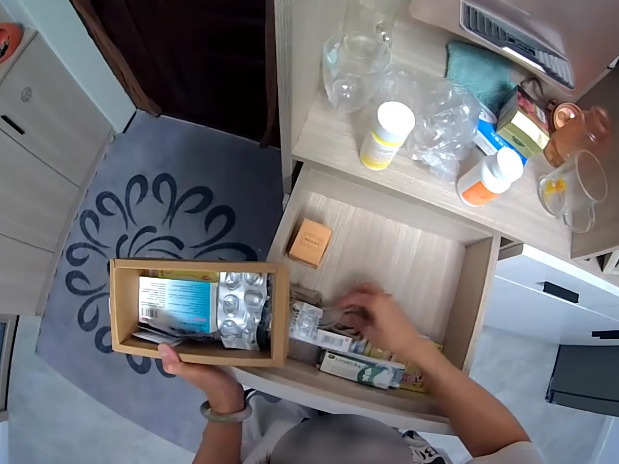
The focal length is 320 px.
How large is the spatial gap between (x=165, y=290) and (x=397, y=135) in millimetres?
337

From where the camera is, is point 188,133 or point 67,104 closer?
point 67,104

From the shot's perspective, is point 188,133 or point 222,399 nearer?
point 222,399

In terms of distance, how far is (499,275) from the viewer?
1.771 feet

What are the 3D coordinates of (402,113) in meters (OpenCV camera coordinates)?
(0.105, -0.131, 0.332)

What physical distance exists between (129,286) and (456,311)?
0.513m

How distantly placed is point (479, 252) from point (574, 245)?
0.188 meters

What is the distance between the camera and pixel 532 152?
0.396 meters

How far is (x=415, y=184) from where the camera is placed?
0.437 meters

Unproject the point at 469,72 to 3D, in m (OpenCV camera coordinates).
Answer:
(0.291, -0.286, 0.477)

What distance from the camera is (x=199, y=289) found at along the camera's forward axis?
1.198ft

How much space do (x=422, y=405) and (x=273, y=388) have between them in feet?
0.738

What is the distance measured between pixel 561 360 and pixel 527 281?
4.650ft

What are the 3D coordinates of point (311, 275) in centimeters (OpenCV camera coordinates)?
(0.3, 7.3, 53.9)

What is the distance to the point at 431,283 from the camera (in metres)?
0.545

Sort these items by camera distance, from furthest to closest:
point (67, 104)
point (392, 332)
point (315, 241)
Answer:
point (67, 104), point (315, 241), point (392, 332)

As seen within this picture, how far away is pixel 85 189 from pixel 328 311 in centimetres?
158.6

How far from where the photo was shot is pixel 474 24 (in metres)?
0.317

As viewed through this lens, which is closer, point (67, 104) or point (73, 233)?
point (67, 104)

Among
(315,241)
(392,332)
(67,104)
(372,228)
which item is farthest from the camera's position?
(67,104)

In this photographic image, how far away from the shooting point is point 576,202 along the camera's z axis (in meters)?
0.436

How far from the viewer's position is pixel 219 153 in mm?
1451

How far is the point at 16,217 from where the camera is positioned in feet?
3.249
